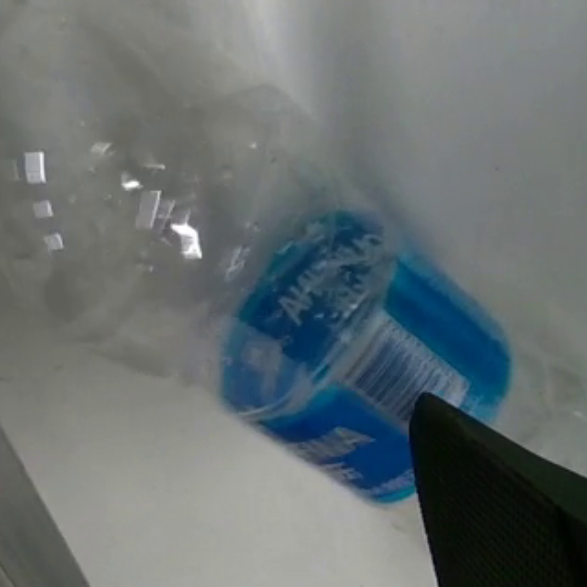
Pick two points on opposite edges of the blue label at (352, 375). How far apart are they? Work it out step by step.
Real size: about 5.2 cm
Opposite edges: (294, 450), (434, 271)
Size in pixels = sqrt((434 - 294)^2 + (450 - 271)^2) = 227 px
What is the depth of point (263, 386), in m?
0.156
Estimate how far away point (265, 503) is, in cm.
25.0
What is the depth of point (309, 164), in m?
0.180
